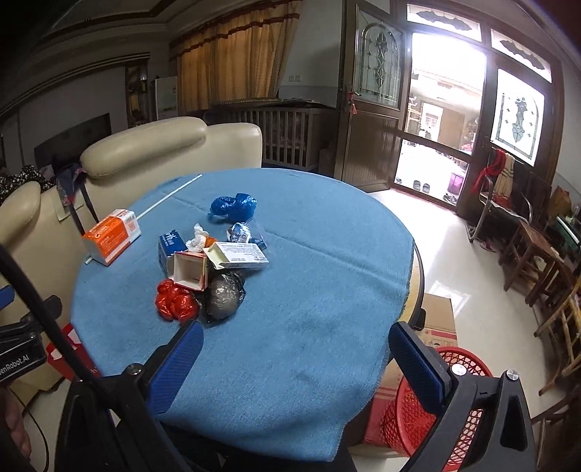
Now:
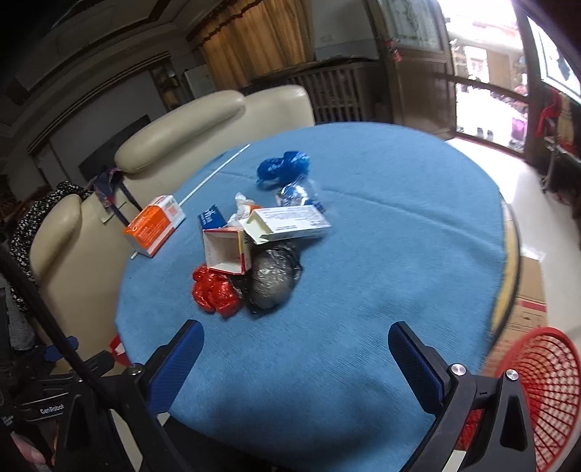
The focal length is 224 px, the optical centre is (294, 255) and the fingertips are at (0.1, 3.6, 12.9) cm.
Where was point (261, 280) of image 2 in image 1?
[217, 296]
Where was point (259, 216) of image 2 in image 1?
[218, 248]
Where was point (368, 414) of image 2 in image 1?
[300, 398]
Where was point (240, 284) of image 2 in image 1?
[199, 298]
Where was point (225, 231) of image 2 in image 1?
[192, 255]
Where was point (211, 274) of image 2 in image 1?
[175, 288]
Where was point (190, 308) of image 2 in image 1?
[149, 316]
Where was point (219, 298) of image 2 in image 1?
[181, 308]
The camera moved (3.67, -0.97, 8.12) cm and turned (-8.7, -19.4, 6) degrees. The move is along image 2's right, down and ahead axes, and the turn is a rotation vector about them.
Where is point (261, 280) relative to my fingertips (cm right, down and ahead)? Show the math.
Match in image 1: (217, 296)
Lens distortion: too large to triangulate
Estimated depth ≈ 23.0 cm
Right of the camera = (x − centre x) × depth / focal length = (261 − 294) × 23.0 / 224 = -3.4 cm
Down from the camera = (y − centre y) × depth / focal length = (280 − 255) × 23.0 / 224 = 2.6 cm
Offset = (right, down, depth) − fingertips = (-3.4, 2.6, 23.0) − (0.1, 3.6, 12.9) = (-3.5, -1.0, 10.1) cm
Is that point where the fingertips would close? no
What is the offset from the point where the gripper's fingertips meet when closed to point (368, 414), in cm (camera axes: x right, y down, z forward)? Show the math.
Match in image 1: (300, 398)
Lens distortion: too large to triangulate
Estimated depth ≈ 14.9 cm
Right of the camera ≈ 6.4 cm
Down from the camera ≈ 13.8 cm
Offset = (right, down, depth) − fingertips = (6.4, 13.8, 14.9) − (0.1, 3.6, 12.9) = (6.3, 10.2, 2.0) cm
Is that point where the fingertips would close? no
